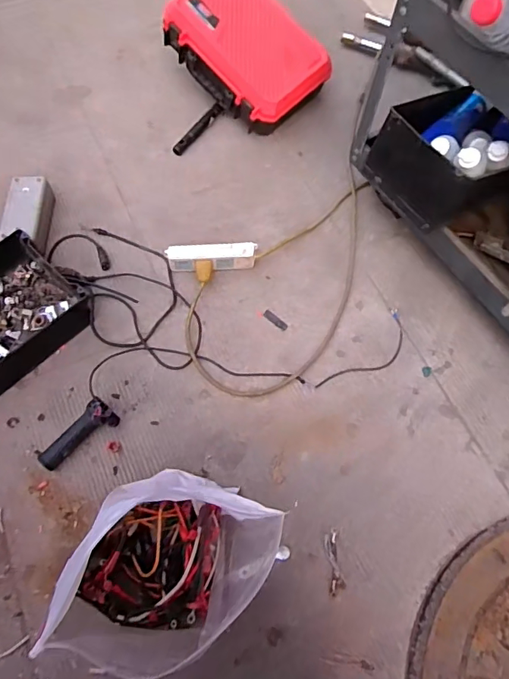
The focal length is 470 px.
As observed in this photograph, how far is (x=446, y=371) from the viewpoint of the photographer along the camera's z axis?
89.1 centimetres

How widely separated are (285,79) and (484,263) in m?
0.591

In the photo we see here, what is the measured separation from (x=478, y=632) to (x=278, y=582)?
0.313 meters

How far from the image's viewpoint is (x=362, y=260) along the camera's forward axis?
0.982 metres

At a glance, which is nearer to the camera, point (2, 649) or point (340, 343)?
point (2, 649)

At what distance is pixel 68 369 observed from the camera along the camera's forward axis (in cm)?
87.1

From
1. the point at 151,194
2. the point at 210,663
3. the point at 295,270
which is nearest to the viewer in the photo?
the point at 210,663

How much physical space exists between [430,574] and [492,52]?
30.32 inches

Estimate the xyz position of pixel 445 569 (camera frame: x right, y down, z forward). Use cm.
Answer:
(30.4, 36.6, 75.2)

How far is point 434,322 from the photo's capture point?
93.6 centimetres

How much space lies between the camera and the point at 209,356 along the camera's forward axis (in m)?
0.894

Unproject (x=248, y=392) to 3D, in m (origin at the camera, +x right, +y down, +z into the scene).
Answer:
(-0.011, 0.097, 0.868)

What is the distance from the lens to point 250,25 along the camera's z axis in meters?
1.051

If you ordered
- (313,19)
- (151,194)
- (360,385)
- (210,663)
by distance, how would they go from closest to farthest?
(210,663), (360,385), (151,194), (313,19)

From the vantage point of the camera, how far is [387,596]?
2.397ft

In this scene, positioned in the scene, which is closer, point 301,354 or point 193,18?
point 301,354

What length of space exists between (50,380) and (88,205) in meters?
0.407

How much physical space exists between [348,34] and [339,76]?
0.183 meters

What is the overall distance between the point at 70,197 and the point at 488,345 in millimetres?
928

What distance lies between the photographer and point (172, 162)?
3.605 feet

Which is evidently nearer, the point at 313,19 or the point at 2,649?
the point at 2,649

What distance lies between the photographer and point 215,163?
109.4cm

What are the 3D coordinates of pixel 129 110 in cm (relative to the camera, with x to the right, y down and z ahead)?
(-30.4, -55.8, 115.4)
